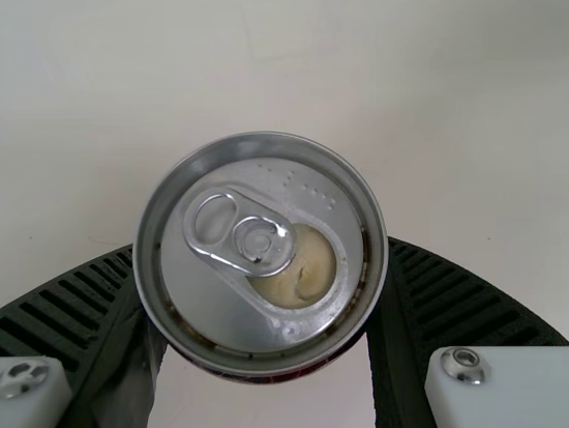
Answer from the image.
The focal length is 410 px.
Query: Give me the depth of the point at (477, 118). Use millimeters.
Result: roughly 285 mm
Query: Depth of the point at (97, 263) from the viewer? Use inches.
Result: roughly 4.2 in
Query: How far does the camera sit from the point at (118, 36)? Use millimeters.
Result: roughly 303 mm
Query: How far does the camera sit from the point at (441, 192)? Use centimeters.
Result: roughly 26.6 cm
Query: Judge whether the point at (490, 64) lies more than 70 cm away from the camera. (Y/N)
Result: N
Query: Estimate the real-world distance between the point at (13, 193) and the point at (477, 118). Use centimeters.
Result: roughly 31.8 cm
